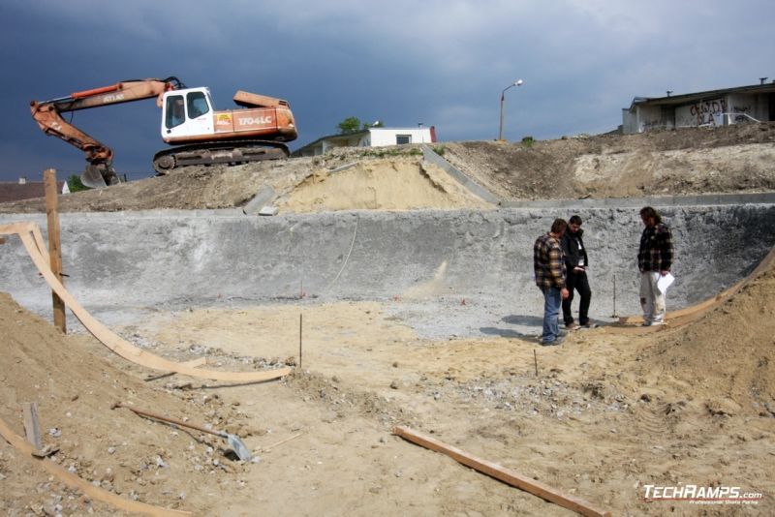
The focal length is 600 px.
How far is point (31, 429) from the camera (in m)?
3.814
